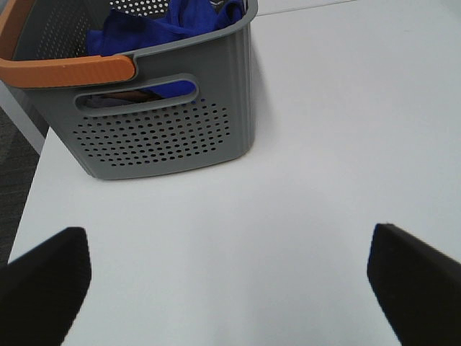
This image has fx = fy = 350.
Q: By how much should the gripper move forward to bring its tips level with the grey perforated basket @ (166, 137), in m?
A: 0.283 meters
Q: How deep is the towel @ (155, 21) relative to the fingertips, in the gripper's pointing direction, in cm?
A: 42.5 centimeters
